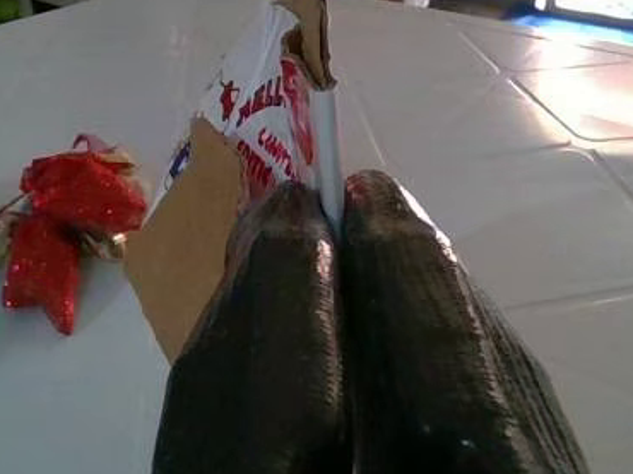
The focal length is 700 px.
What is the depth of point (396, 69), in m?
0.506
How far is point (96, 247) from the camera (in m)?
0.276
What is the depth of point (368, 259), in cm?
7.4
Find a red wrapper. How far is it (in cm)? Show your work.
Pixel: (43, 269)
Opposite edges: (6, 267), (79, 278)
Apparent size = sqrt((79 - 6)^2 + (278 - 267)^2) = 74 px
Real size: about 2.6 cm
Depth = focal length * real size / apparent size = 700 * 2.6 / 74 = 24.6 cm
